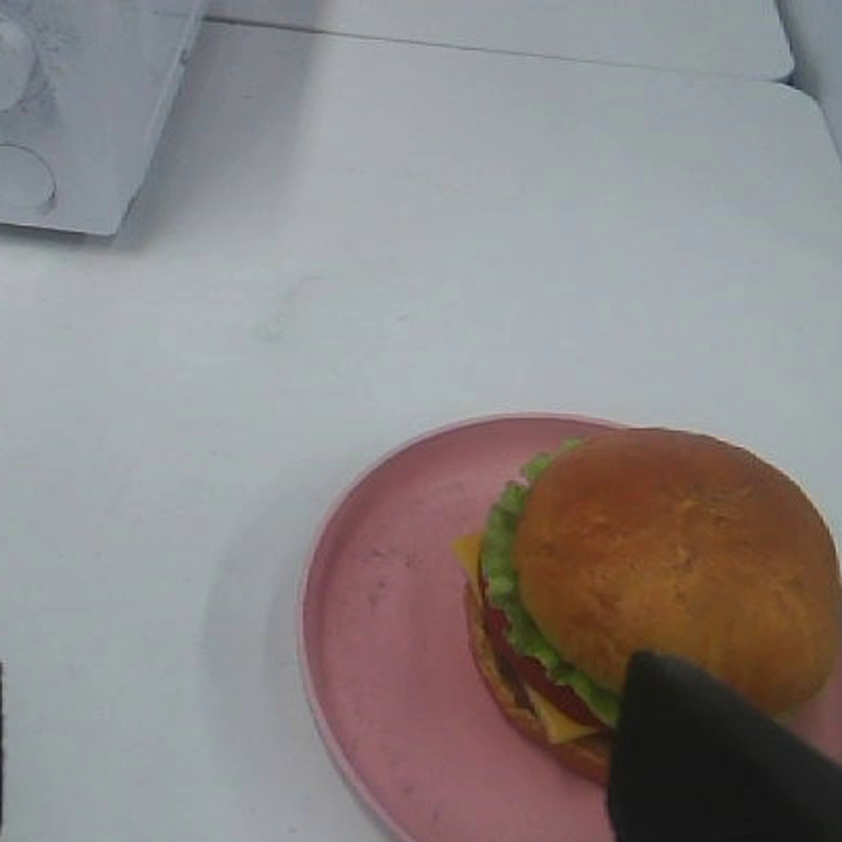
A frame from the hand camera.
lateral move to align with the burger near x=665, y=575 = 10.7 centimetres to the right.
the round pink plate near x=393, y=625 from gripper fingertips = 27.4 centimetres.
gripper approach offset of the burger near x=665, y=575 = 16.9 centimetres.
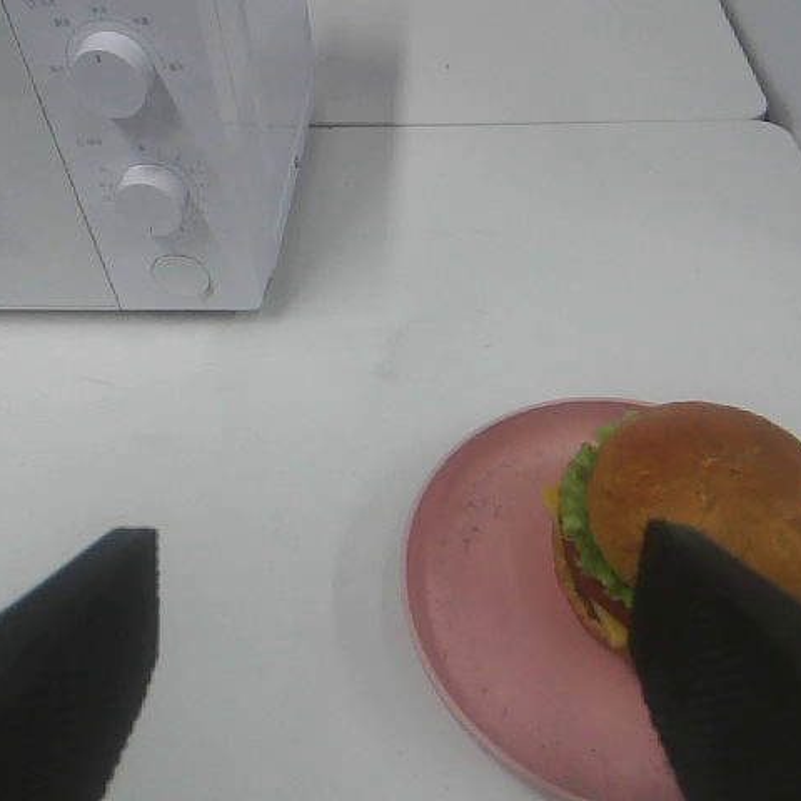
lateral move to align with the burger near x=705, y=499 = 12.4 centimetres to the right.
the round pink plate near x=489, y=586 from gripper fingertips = 30.7 centimetres.
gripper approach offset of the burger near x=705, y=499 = 18.2 centimetres.
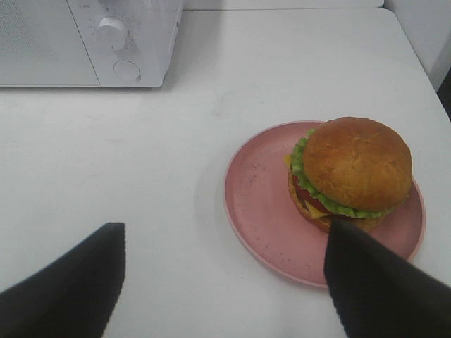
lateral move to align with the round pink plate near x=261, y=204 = 4.6 centimetres to the right.
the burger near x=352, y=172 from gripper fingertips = 22.0 centimetres.
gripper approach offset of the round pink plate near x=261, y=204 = 25.2 centimetres.
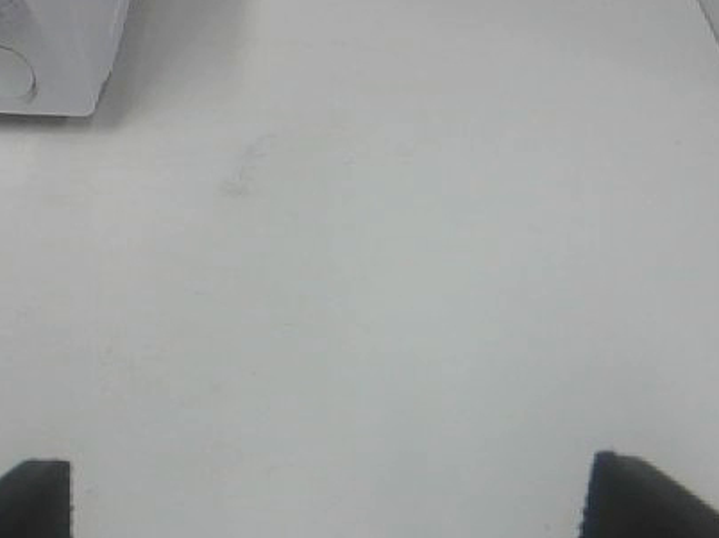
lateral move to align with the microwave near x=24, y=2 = 14.6 centimetres to the left.
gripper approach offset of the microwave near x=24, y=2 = 37.9 centimetres.
